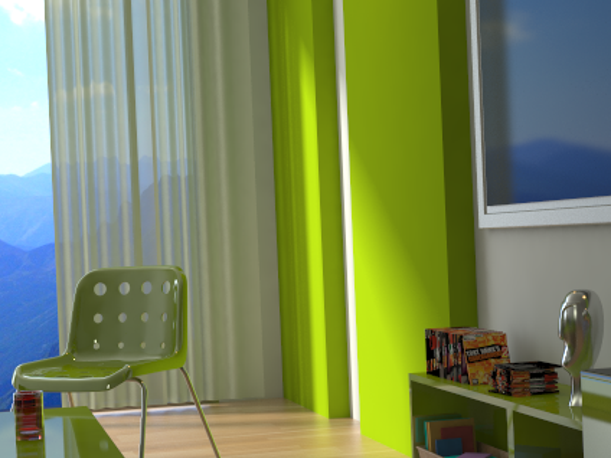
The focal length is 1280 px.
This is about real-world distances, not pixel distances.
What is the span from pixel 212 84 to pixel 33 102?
6.31m

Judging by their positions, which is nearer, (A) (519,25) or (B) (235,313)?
(A) (519,25)

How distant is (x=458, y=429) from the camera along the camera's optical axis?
408 cm

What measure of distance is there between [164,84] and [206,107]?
0.79 ft

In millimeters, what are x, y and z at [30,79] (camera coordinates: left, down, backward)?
(2651, -1439, -12436)

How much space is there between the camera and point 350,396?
19.1 ft

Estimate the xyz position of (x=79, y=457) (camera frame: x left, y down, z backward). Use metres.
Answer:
(0.52, 0.53, -2.97)

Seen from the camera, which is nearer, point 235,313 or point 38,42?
point 235,313

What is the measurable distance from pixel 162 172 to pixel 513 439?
3.46 meters

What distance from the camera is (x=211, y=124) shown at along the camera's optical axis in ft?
21.4

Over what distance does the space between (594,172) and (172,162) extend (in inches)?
133

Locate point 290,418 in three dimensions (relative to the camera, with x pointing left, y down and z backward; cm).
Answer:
(7, 88, -590)

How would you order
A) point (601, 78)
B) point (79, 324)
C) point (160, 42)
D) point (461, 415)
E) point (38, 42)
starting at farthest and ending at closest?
point (38, 42)
point (160, 42)
point (79, 324)
point (461, 415)
point (601, 78)

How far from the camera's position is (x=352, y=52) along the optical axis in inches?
207

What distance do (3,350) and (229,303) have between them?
645 centimetres

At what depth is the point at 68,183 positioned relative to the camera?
6296 mm

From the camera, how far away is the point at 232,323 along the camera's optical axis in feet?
21.3

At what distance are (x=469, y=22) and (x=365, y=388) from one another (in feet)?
5.54

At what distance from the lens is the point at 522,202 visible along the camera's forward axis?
3.85m

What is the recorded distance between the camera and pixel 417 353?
4620mm

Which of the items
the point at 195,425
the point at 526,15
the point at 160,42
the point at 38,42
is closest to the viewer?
the point at 526,15

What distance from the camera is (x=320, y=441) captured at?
520 cm
